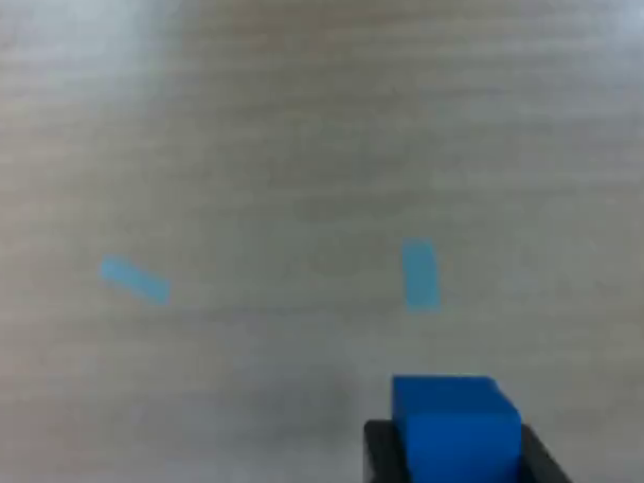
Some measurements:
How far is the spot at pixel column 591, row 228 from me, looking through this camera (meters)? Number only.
0.206

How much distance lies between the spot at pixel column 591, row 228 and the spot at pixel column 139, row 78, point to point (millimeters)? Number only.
147

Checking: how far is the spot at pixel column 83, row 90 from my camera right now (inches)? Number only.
7.7

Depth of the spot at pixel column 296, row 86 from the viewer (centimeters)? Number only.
19.5

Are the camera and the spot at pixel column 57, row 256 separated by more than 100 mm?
yes

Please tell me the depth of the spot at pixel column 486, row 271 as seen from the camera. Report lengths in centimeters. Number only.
21.0

